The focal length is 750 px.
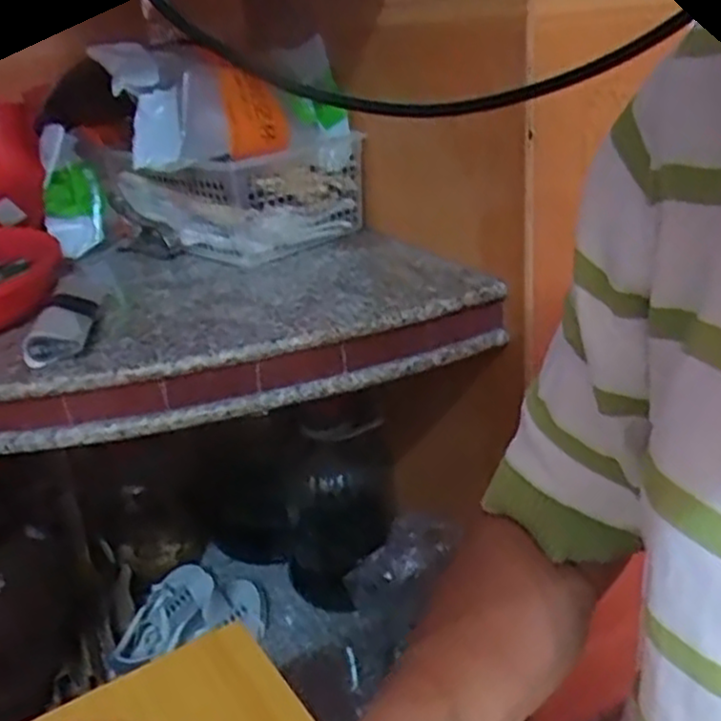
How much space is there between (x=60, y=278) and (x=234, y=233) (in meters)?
0.181

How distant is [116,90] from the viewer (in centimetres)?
76.0

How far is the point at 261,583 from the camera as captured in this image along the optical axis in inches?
44.10

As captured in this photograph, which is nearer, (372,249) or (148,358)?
(148,358)

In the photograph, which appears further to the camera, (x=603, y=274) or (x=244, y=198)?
(x=244, y=198)

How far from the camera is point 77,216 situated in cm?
87.9

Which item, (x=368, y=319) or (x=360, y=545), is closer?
(x=368, y=319)

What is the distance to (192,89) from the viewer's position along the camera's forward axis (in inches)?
30.03

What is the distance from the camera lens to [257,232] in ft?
2.620

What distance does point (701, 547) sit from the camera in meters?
0.218

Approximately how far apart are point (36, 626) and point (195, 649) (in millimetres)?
567

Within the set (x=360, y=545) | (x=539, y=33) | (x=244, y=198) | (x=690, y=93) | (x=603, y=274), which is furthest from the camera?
(x=360, y=545)

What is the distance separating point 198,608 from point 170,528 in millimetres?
179

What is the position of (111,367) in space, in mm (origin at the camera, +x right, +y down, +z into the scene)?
(-197, 6, 595)

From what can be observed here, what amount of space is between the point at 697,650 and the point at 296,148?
0.711 m

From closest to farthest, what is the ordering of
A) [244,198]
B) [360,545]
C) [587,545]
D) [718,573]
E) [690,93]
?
[718,573] → [690,93] → [587,545] → [244,198] → [360,545]

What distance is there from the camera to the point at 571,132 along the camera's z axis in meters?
0.636

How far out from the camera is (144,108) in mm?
769

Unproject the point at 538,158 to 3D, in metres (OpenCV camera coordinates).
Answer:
(0.147, -0.167, 0.625)

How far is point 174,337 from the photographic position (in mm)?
636

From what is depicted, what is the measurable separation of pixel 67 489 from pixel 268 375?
497 millimetres

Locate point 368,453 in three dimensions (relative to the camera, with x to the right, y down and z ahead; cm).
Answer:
(1.0, 12.0, 97.5)

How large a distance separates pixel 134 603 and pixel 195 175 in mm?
623
